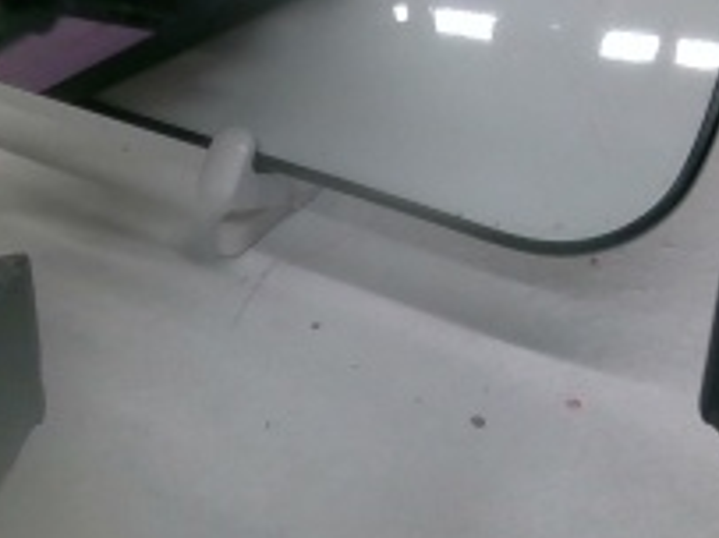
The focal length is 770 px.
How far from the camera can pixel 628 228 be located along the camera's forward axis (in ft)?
0.55

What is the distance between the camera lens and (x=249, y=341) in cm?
18.9

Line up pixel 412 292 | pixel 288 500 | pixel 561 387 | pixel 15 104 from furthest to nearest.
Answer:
pixel 15 104
pixel 412 292
pixel 561 387
pixel 288 500

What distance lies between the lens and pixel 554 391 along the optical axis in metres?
0.18

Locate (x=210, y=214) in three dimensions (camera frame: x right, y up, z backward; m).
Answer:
(-0.039, 0.015, -0.201)

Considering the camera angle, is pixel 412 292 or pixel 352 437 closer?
pixel 352 437

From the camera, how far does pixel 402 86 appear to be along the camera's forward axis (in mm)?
188

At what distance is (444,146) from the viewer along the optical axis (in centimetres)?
18.3

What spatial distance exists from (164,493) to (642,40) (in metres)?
0.14

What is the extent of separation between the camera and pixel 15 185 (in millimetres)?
240

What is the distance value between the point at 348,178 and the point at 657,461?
0.305ft

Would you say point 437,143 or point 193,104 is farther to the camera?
point 193,104

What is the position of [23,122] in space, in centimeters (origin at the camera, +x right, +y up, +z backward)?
(-12.2, 5.4, -27.0)

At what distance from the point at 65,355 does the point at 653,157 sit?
143 millimetres

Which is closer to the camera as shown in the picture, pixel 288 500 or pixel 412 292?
pixel 288 500

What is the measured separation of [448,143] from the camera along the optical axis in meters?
0.18

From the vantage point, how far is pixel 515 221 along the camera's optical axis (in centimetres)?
17.6

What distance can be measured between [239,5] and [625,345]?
0.424 ft

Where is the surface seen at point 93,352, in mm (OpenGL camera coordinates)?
(-65, -20, -186)

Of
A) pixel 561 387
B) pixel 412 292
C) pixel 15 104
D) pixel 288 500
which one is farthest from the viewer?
pixel 15 104

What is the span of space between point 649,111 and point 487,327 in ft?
0.20

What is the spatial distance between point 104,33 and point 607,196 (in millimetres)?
132

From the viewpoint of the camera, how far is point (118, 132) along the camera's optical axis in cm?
26.3
